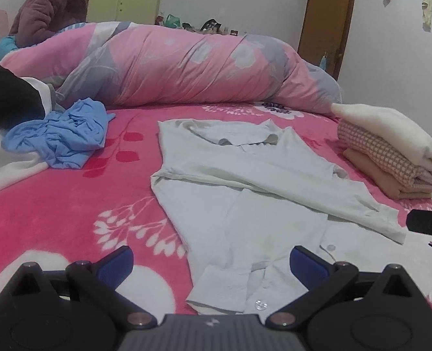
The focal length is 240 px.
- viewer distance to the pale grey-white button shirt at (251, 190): 14.6 inches.
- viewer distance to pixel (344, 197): 15.1 inches.
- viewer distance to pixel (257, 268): 9.2 inches.
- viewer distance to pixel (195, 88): 27.4 inches.
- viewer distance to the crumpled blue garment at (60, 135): 14.4 inches.
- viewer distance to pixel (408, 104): 44.9 inches.
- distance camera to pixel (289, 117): 32.8 inches.
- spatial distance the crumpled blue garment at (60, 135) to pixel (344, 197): 20.3 inches.
